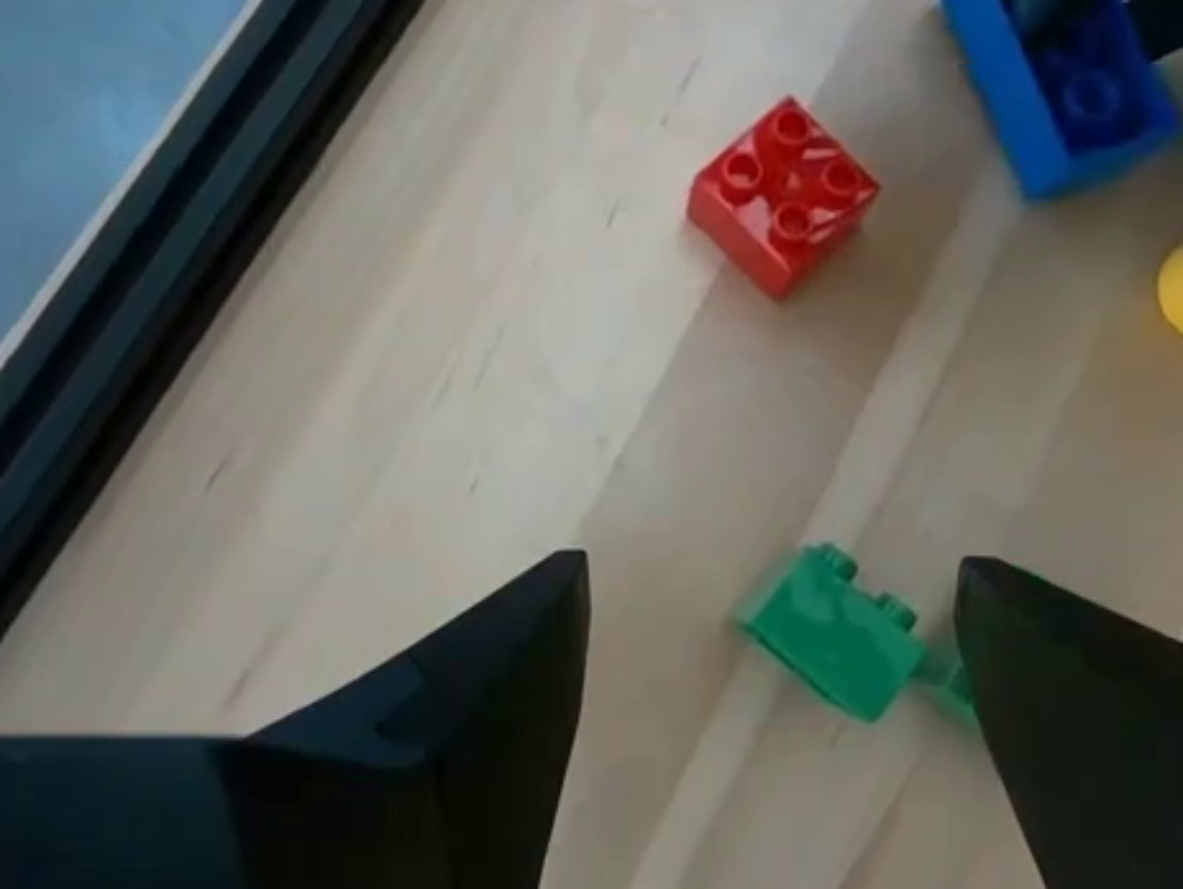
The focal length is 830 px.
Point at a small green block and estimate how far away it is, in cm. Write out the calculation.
Position in the image: (830, 631)
Edge pixels: (779, 580), (905, 685)
Size in the image = √((905 − 779)² + (685 − 580)²) = 164 px
Physical size ≈ 3.2 cm
Depth = focal length × physical size ÷ size in the image = 830 × 3.2 ÷ 164 = 16.2 cm
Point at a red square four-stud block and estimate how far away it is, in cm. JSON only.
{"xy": [787, 193], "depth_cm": 19.2}
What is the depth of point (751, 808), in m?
0.188
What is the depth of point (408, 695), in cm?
6.7
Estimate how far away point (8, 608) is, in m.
0.179
